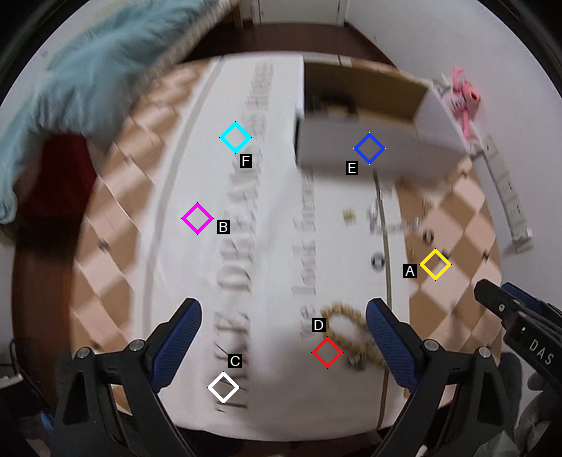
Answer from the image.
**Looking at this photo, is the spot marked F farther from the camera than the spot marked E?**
yes

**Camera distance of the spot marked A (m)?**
0.180 metres

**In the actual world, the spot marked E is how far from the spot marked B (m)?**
0.174 metres

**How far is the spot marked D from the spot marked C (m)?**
0.094 metres

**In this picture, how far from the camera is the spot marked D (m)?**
0.159 metres

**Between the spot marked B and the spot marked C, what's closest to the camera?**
the spot marked C

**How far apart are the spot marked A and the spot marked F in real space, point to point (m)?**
0.259 metres

